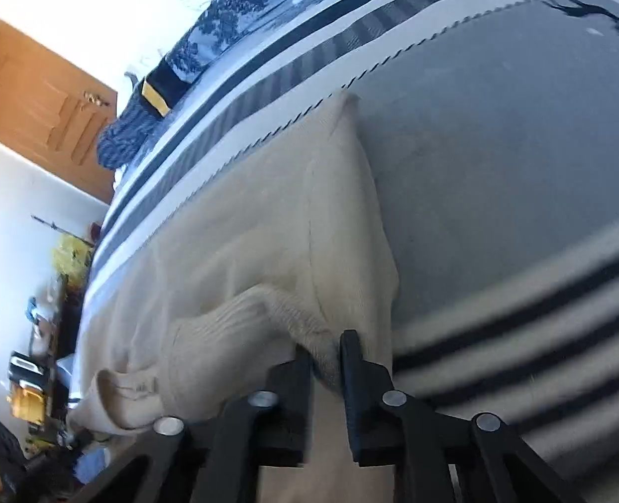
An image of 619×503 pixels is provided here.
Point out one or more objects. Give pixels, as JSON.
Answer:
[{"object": "cluttered desk", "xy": [44, 354]}, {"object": "wooden door", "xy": [44, 105]}, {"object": "ribbed collar", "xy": [208, 344]}]

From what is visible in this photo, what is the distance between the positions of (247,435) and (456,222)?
144 millimetres

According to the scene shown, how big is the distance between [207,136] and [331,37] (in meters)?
0.246

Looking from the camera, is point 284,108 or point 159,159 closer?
point 284,108

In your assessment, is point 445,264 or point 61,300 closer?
point 445,264

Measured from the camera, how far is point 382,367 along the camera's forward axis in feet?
0.306

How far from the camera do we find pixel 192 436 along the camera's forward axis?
67 millimetres

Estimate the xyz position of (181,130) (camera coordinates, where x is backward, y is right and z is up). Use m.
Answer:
(-0.619, -0.295, 0.278)

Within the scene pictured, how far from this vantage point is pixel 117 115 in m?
1.123

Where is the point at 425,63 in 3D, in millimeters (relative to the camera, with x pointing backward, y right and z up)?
(-214, 98, 164)

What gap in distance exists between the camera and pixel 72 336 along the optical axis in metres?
1.280

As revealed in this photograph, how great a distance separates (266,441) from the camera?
2.60 inches

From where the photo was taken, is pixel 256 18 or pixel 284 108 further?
pixel 256 18

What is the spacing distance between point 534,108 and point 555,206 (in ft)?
0.243

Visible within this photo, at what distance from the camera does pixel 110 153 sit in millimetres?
951

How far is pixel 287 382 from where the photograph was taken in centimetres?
8.9

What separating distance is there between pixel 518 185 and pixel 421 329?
0.095m

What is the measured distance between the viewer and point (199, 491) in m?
0.044
